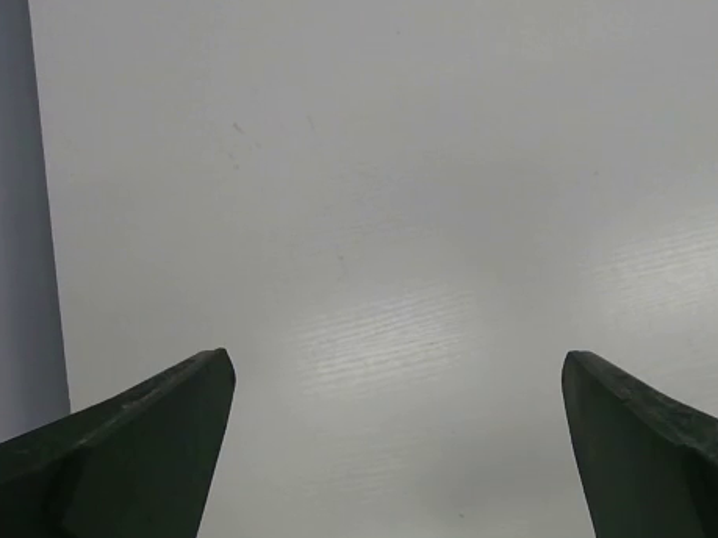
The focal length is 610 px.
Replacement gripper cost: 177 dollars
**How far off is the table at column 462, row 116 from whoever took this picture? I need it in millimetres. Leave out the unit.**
445

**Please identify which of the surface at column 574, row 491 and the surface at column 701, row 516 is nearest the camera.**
surface at column 701, row 516

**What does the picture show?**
Two dark gripper fingers reach in over a mostly bare, pale, slightly shiny surface, with a grey-blue strip along the left edge.

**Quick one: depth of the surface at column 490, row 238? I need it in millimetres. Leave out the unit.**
423

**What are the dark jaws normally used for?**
They are normally used for gripping and picking things up.

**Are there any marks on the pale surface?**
Yes, it has a few small dark specks and scuffs.

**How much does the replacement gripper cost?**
The replacement gripper costs 177 dollars.

